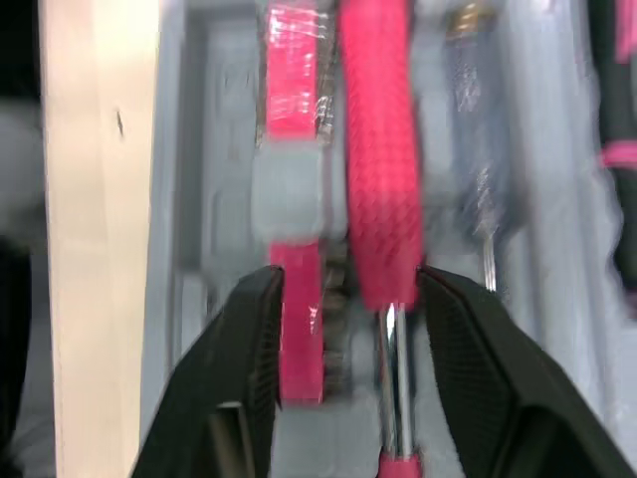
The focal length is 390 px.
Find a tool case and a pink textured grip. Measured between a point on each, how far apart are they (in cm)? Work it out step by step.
Tool case: pixel (562, 296), depth ≈ 10.4 cm
Pink textured grip: pixel (385, 214), depth ≈ 11.3 cm
Offset across the image ≈ 5.2 cm
Depth offset = 11.3 - 10.4 = 0.9 cm
Total distance = √(offset across the image² + depth offset²) = √(5.2² + 0.9²) = 5.3 cm
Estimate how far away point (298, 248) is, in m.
0.116
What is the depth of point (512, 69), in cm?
11.6
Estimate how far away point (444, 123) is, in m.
0.123
